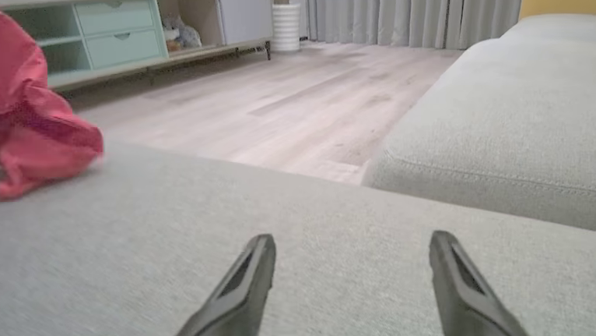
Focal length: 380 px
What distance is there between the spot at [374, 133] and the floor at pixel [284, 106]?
57cm

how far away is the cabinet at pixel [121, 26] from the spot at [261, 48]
142cm

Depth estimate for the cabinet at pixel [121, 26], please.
212cm

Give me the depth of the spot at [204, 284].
21cm

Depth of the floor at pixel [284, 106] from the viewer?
193cm

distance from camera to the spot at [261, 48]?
338cm

